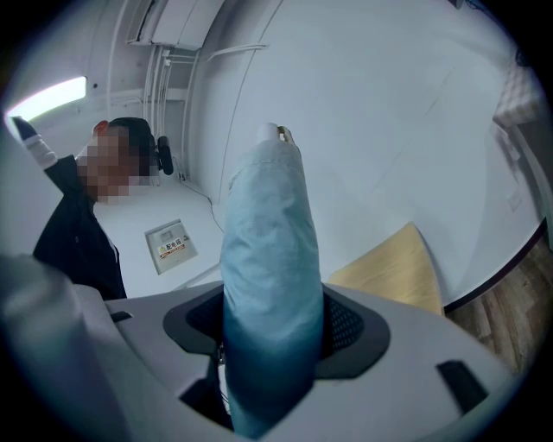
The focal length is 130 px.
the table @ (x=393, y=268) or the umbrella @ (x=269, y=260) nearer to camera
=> the umbrella
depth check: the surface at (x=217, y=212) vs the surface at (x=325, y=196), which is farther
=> the surface at (x=217, y=212)
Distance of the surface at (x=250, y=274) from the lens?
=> 7.7 centimeters
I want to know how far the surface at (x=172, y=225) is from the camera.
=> 137.6 centimeters
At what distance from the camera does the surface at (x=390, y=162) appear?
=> 44.5 centimeters
